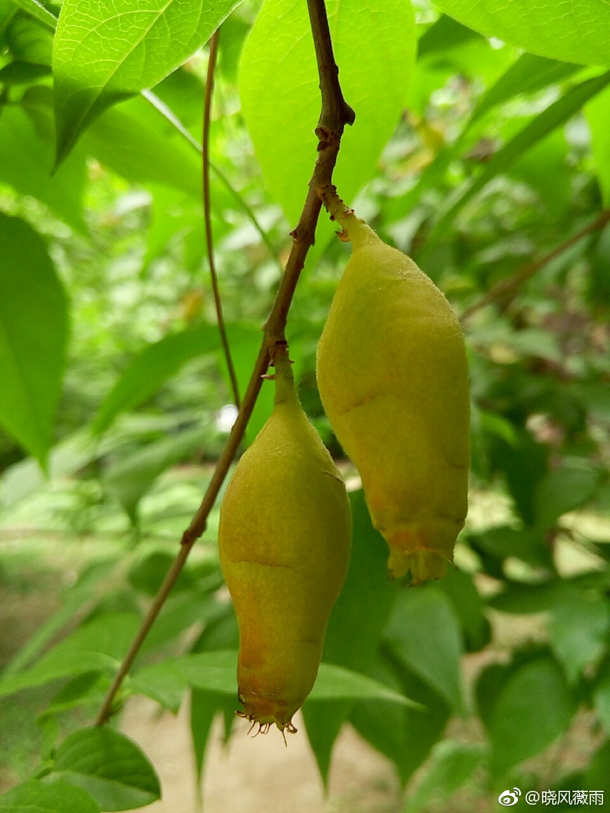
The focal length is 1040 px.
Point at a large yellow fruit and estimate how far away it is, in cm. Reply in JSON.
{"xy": [398, 398], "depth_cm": 10.5}
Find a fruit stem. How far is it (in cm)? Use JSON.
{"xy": [345, 217], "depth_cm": 11.8}
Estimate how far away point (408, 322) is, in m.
0.11
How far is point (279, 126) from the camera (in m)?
0.15
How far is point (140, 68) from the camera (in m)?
0.12
